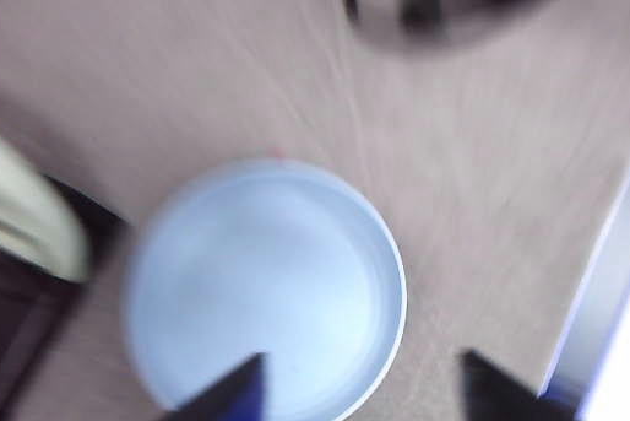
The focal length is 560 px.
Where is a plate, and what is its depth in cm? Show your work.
Pixel: (271, 258)
Opposite edges: (138, 249), (397, 346)
Span in pixels = sqrt((397 - 138)**2 + (346 - 249)**2) = 277 px
Physical span ~ 20.3 cm
Distance = focal length * physical span / span in pixels = 560 * 20.3 / 277 = 41.0 cm
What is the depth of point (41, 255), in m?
0.39
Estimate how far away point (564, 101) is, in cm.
43.2
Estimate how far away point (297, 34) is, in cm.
45.5
